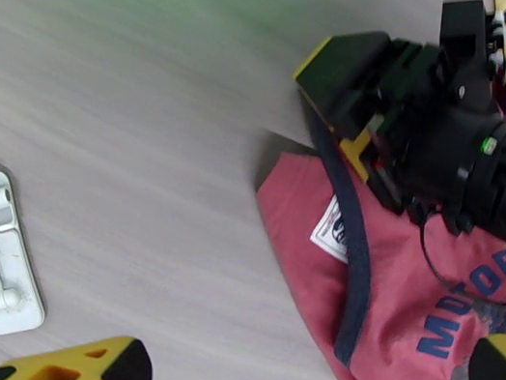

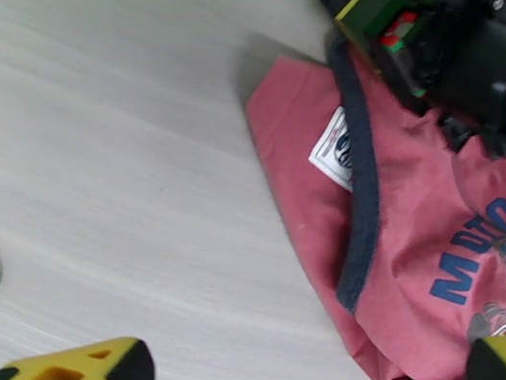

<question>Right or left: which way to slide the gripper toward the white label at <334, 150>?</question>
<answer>right</answer>
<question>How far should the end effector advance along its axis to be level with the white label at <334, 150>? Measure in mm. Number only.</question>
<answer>169</answer>
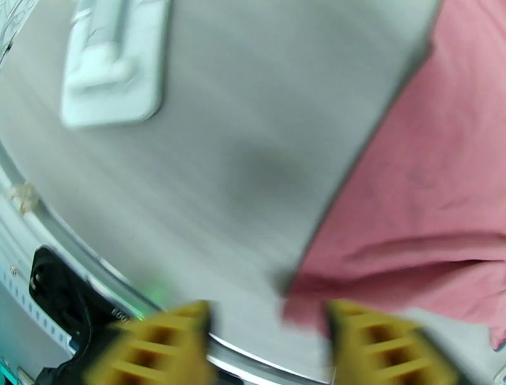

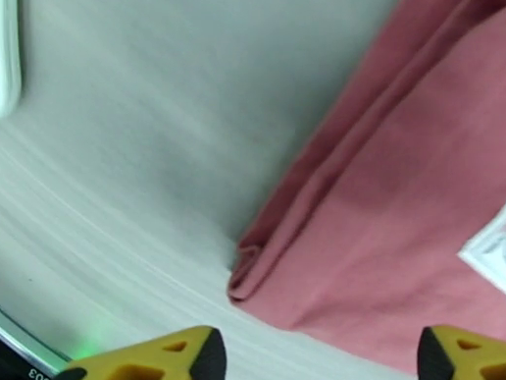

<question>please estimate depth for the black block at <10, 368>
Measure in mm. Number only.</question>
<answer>133</answer>
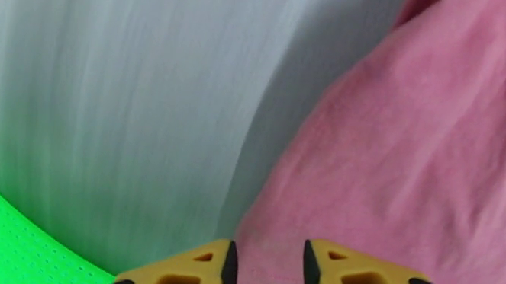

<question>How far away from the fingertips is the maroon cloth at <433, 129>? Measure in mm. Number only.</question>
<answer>88</answer>
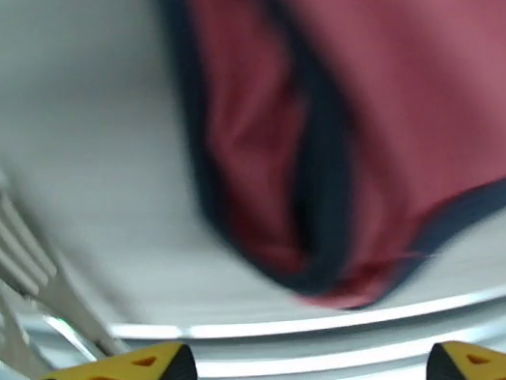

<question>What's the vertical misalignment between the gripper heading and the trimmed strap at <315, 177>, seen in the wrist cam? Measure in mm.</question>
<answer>up 13</answer>
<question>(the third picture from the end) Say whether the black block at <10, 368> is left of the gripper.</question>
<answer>Yes</answer>
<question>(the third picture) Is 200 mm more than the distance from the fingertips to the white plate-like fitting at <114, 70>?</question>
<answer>Yes</answer>
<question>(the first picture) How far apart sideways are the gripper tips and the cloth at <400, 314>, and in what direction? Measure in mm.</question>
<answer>right 74</answer>
